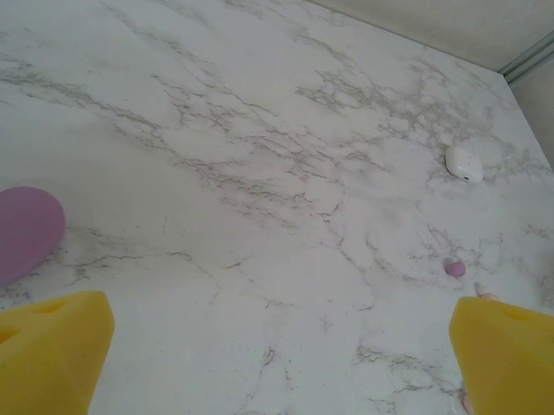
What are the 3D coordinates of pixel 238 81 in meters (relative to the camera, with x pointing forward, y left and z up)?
(0.352, 0.039, 0.127)

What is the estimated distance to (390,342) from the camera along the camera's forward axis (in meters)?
0.310

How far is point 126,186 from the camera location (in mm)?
254

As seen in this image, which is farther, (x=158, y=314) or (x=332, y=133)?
(x=332, y=133)

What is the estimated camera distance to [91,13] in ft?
0.988

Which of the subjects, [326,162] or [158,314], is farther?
[326,162]

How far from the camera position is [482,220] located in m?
0.463

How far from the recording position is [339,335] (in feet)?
0.946

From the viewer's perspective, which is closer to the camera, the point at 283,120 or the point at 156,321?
the point at 156,321

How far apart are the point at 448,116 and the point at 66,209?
0.528 metres

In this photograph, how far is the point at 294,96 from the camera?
0.383 m

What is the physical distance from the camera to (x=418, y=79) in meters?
0.536

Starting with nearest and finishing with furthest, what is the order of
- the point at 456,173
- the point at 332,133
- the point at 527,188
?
the point at 332,133 < the point at 456,173 < the point at 527,188

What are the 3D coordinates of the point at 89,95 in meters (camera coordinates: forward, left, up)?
(0.269, 0.146, 0.087)

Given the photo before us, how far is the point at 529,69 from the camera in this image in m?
0.741

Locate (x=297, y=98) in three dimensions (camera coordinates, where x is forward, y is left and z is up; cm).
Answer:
(38.4, -2.2, 12.0)

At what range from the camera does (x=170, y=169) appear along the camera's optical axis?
277 mm

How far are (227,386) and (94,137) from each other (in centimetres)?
20.1

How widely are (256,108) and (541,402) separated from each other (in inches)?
12.66

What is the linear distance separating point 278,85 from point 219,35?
8.0 cm

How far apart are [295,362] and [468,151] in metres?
0.426

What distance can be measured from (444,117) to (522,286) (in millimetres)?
260

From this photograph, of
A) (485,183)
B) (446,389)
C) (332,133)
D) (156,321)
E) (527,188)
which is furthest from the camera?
(527,188)
